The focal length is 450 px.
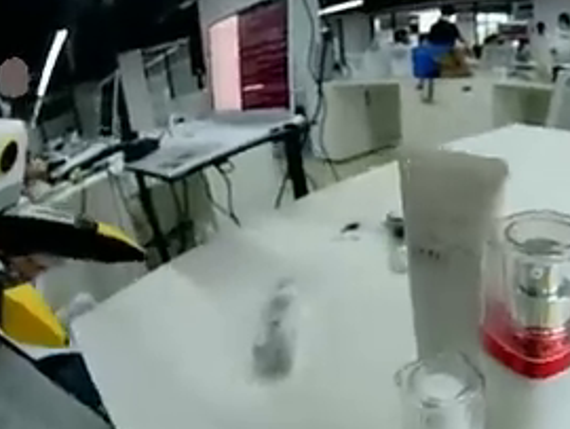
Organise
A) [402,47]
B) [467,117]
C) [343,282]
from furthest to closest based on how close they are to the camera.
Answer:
[402,47] > [467,117] > [343,282]

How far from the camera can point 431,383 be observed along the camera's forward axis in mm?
141

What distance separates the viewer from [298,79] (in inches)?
30.67

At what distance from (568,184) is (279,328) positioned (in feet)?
1.831

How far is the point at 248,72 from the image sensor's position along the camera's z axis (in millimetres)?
894

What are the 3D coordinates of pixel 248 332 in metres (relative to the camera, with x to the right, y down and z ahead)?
(-0.039, 0.113, 0.431)

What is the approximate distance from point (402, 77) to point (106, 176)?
7.467ft

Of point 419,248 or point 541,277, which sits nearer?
point 541,277

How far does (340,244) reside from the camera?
572 mm

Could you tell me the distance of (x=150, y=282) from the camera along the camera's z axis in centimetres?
63.1

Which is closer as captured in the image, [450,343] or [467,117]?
[450,343]

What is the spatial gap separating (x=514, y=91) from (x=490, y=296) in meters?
2.748

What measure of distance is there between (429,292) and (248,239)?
1.632 feet

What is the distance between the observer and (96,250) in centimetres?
35.4

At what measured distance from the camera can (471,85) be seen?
8.520ft

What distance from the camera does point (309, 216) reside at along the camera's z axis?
703mm

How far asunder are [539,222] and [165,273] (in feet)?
1.877

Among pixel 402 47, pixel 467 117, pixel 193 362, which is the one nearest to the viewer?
pixel 193 362

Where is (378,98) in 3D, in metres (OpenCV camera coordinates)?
(0.782, -1.076, 3.938)

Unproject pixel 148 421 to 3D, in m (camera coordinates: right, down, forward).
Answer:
(-0.128, 0.164, 0.346)

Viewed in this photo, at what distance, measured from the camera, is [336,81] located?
12.660ft

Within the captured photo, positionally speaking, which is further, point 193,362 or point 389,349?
point 193,362

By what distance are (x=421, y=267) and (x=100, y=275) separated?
1.794 m
